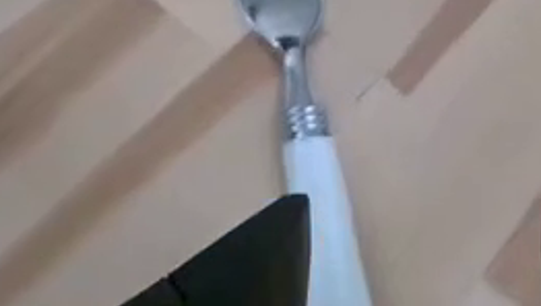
**Camera distance of the spot at 331,185? A rough figure will do. Tell me briefly.**
Maybe 163 mm.

**Going by depth from the camera, is the spot at 193,5 the nearer one relative to the spot at 201,276?**
No

**Please estimate how far the spot at 75,300 lies from the spot at 193,5. A rough figure will do. Tell me briefly.**
About 81 mm, straight-line.

